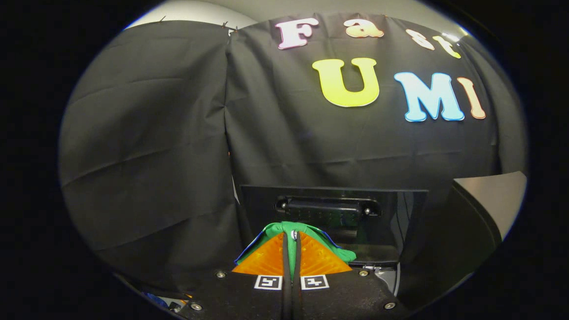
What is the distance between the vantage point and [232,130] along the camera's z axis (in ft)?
2.384

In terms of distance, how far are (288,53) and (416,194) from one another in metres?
0.906

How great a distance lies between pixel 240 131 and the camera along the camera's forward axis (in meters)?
0.732

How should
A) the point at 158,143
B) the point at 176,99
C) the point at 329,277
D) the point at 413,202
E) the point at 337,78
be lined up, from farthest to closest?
the point at 337,78 → the point at 176,99 → the point at 158,143 → the point at 413,202 → the point at 329,277

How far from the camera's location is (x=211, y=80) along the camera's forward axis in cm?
67.5

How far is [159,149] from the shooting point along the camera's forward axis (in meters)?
0.512

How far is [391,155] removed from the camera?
0.610 meters

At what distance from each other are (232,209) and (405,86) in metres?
1.104

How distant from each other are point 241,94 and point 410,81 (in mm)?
851

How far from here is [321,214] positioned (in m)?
0.252

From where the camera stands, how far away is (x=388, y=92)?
58.3cm

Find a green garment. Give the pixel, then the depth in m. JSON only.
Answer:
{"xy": [291, 228], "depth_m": 0.143}

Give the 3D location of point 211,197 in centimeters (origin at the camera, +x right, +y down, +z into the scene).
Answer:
(-33.5, 19.1, 66.2)

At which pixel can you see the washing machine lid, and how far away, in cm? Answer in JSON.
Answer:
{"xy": [333, 217], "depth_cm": 24.6}

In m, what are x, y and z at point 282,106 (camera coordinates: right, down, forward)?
(-0.011, -0.291, 0.724)

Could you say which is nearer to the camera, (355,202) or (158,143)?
(355,202)

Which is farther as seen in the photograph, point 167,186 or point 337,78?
point 337,78

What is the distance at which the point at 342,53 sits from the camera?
0.625 m

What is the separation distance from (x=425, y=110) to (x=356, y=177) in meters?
0.530
